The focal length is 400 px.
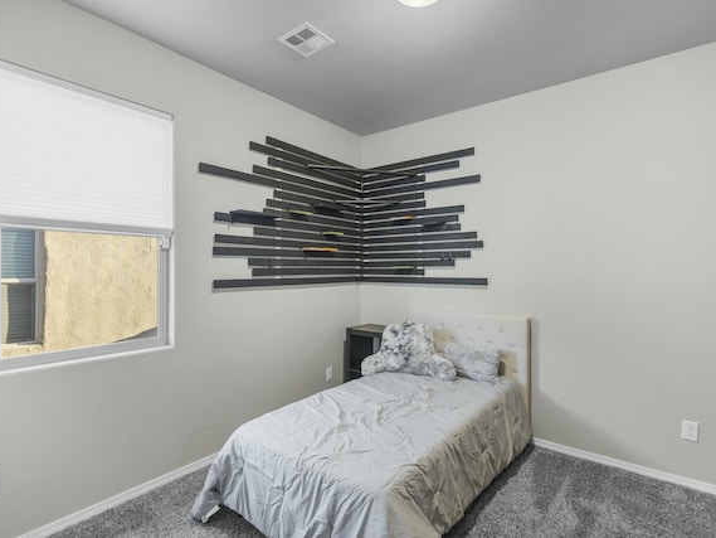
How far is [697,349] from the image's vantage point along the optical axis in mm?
2583

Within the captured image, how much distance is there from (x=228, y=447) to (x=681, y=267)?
9.64 ft

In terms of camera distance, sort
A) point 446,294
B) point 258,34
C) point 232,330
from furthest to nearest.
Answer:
point 446,294, point 232,330, point 258,34

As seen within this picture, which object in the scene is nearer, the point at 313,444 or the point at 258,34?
the point at 313,444

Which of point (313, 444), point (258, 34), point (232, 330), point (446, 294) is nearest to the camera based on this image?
point (313, 444)

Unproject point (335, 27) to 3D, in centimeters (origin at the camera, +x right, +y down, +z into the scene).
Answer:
(-13, -140, 231)

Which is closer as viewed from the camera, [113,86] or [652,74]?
[113,86]

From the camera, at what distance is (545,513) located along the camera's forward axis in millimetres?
2237

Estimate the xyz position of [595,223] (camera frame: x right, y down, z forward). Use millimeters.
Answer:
(1683, -321, 2911)

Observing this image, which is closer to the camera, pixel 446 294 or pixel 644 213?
pixel 644 213

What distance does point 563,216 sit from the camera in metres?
3.04

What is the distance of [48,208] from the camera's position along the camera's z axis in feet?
6.61

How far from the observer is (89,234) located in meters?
2.24

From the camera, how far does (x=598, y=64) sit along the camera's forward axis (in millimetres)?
2785

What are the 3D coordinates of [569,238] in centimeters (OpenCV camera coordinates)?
(155, -22, 301)

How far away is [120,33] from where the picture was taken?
2.27m

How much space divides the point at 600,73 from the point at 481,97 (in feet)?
2.66

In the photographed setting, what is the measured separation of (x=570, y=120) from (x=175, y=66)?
2.79 metres

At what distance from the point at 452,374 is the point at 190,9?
2844 mm

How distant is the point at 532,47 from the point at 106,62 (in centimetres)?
255

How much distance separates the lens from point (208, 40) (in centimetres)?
243

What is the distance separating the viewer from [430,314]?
356 centimetres

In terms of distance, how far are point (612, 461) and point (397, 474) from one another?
1.99 metres
